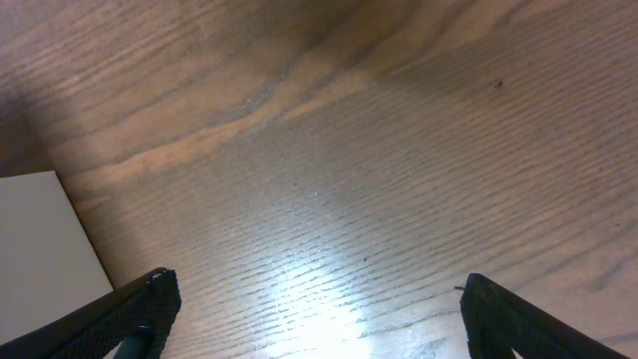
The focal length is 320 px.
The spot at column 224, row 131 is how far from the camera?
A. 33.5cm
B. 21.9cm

B

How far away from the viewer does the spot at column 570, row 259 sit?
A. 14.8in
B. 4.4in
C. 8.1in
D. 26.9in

C

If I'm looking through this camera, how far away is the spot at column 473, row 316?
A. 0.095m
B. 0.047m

A

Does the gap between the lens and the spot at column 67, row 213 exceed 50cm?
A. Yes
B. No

B

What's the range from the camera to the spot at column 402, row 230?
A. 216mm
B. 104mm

A

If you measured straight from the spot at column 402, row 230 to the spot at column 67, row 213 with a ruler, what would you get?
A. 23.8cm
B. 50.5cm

A

